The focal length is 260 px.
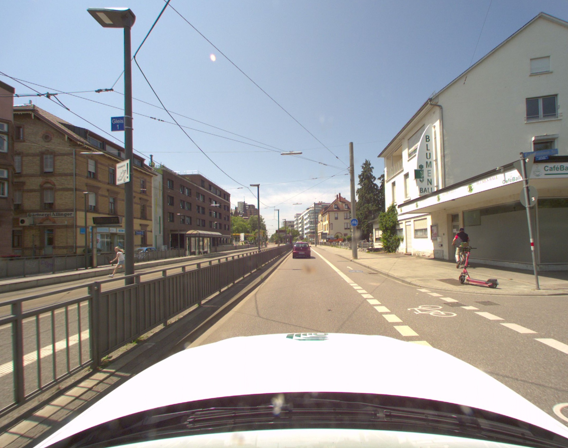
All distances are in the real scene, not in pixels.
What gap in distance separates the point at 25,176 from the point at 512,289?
1583 inches

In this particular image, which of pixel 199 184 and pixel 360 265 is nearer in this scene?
pixel 360 265

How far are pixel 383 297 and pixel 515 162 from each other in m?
5.56

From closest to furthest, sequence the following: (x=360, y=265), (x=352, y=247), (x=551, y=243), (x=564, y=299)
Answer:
(x=564, y=299)
(x=551, y=243)
(x=360, y=265)
(x=352, y=247)

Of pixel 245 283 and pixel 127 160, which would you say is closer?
pixel 127 160

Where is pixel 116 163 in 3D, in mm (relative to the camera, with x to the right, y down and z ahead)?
(-2373, -843, 3947)

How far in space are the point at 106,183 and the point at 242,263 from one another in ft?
101

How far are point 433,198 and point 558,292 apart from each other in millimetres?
6898

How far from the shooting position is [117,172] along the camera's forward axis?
3936 mm

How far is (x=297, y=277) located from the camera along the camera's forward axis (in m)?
11.2

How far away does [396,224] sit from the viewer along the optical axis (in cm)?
2254

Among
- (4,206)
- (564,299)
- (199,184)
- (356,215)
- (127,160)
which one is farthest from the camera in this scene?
(199,184)

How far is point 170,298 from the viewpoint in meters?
4.56

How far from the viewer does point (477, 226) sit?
473 inches

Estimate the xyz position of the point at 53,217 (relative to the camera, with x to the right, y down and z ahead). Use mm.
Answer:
(-23513, -553, 28593)

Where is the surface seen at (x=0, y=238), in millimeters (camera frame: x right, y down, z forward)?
(-21658, 1174, 21602)

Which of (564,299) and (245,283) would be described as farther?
(245,283)

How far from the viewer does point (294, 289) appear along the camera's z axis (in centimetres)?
816

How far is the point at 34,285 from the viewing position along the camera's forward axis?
1156 cm

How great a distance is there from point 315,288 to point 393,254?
56.4 ft

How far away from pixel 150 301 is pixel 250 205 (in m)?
44.3

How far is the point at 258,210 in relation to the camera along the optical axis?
14.8 meters

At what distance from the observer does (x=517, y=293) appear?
245 inches
